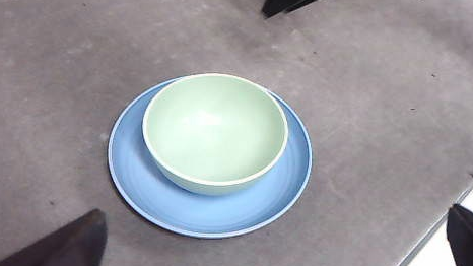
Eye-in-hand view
1. Would a straight-line move of 30 in from the gripper's fingertips be too short to reach the bowl at column 215, row 132? Write 1 for yes and 0 for no.
0
2. If the robot picked up the plate at column 287, row 190 and carried it over to the bowl at column 215, row 132, would it move up or down in the image?
up
3. Someone wants to drag the bowl at column 215, row 132 to the plate at column 287, row 190. Do they drag it right or left in the picture?
right
